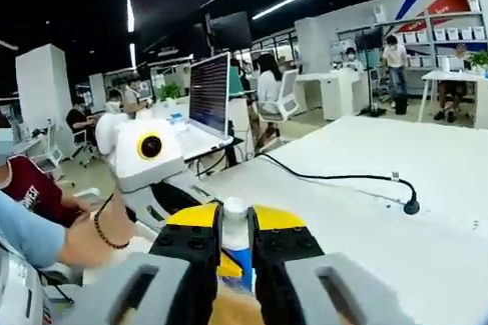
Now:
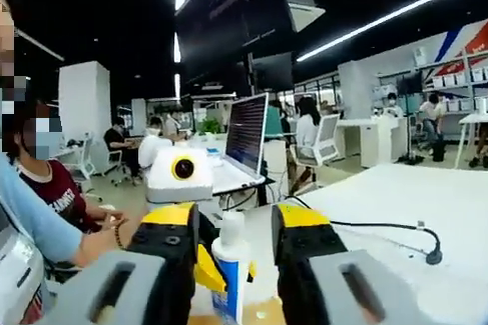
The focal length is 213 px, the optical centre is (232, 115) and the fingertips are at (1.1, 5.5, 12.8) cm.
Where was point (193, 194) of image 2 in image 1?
[165, 171]
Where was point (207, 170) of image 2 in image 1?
[176, 143]
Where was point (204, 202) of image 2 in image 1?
[178, 176]
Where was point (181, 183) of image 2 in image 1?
[150, 163]
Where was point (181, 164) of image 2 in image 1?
[148, 142]
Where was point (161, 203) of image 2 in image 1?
[136, 191]
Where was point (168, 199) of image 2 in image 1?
[141, 184]
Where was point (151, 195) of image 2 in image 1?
[122, 184]
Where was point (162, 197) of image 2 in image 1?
[134, 184]
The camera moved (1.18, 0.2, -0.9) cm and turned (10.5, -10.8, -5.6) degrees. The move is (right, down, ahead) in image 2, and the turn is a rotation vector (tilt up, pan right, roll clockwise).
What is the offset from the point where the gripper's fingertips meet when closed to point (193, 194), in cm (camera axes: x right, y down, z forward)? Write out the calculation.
In image 1: (165, 171)
Lens distortion: too large to triangulate
Depth ≈ 22.6 cm
Right of the camera ≈ -4.3 cm
Down from the camera ≈ 8.9 cm
From the fingertips = (right, down, depth) - fingertips = (-4.3, 8.9, 22.6) - (1.1, 5.5, 12.8) = (-5.4, 3.4, 9.8) cm
Between the fingers? no
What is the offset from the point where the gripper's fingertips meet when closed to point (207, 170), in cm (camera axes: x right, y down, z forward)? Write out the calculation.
In image 1: (176, 143)
Lens distortion: too large to triangulate
Depth ≈ 23.6 cm
Right of the camera ≈ -2.7 cm
Down from the camera ≈ 6.3 cm
From the fingertips = (right, down, depth) - fingertips = (-2.7, 6.3, 23.6) - (1.1, 5.5, 12.8) = (-3.8, 0.8, 10.8) cm
Between the fingers? no
